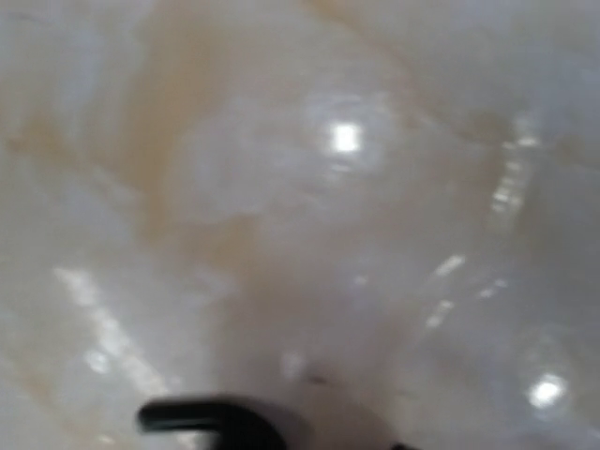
**Question:** Point (x=442, y=211) closer than 6 centimeters to the lens? Write 1 for yes and 0 for no.
**Answer:** 0

**Question:** Looking at this photo, what's the depth of point (x=101, y=367), in centimetres?
**Answer:** The range from the camera to point (x=101, y=367) is 9.9 centimeters.

**Question:** depth of point (x=234, y=403)
[centimetres]
**Answer:** In this image, the depth of point (x=234, y=403) is roughly 9.7 centimeters.

**Question:** How much distance lies between point (x=245, y=125) and point (x=409, y=307), point to point, in centimetres?
**Answer:** The actual distance between point (x=245, y=125) and point (x=409, y=307) is close to 5.1 centimeters.

